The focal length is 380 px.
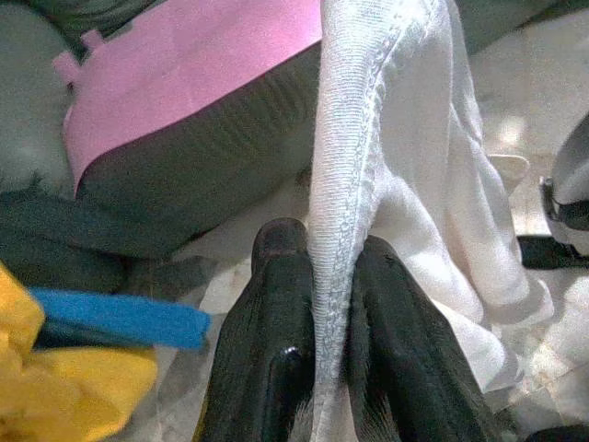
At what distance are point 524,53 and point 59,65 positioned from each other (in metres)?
1.052

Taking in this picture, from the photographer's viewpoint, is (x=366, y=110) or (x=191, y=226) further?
(x=191, y=226)

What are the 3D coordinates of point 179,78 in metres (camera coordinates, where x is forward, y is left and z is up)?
(0.655, 0.204, 0.247)

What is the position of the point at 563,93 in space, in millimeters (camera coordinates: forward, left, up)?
(785, -568, 266)

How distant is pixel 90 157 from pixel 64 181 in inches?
3.20

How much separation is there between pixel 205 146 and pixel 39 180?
28.4 centimetres

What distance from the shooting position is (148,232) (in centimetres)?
84.8

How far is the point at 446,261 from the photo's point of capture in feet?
0.482

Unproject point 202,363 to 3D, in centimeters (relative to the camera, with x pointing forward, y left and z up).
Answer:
(87.9, 22.1, -34.1)

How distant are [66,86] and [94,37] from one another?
0.123m

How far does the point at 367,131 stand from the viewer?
0.072 m

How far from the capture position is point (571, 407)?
1.919 feet

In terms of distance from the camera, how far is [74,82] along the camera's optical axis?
826 mm

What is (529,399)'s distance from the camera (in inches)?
23.92

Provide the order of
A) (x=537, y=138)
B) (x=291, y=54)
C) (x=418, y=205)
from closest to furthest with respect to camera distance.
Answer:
(x=418, y=205)
(x=291, y=54)
(x=537, y=138)

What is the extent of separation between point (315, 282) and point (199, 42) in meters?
0.727

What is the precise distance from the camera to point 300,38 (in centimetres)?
59.7

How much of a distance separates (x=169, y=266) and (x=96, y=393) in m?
0.451

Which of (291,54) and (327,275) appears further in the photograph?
(291,54)

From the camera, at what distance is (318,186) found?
0.073 meters

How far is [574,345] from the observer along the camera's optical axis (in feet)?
2.008

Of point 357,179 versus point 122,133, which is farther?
point 122,133

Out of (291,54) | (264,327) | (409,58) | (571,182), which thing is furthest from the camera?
(291,54)
